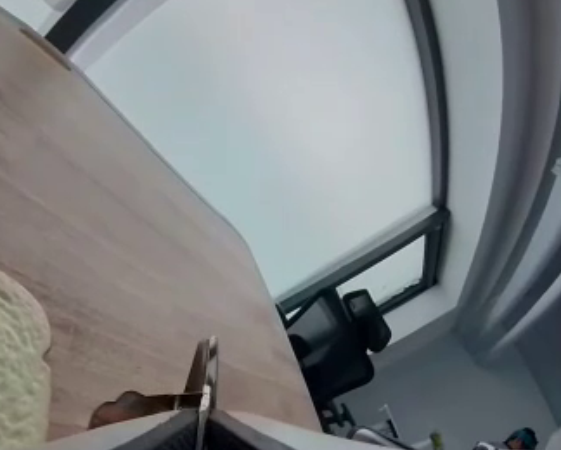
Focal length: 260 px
From the camera's point of view, is the spot at (312, 395) more than 700mm away? Write 1 for yes and 0 for no. 1
Along the viewing direction, how far away is the spot at (111, 400)? Roughly is fine. Tell me briefly. That's 102mm.
I want to know how far the spot at (402, 388) is from the camera. Roughly is fine. Tell me briefly. I'd say 2737mm.
Distance from the spot at (111, 400) to the spot at (75, 89)? Roughly is fine. Tell me briefly. ~456mm
depth check: the spot at (125, 265) vs the spot at (397, 298), which is farther
Tell me briefly. The more distant is the spot at (397, 298).
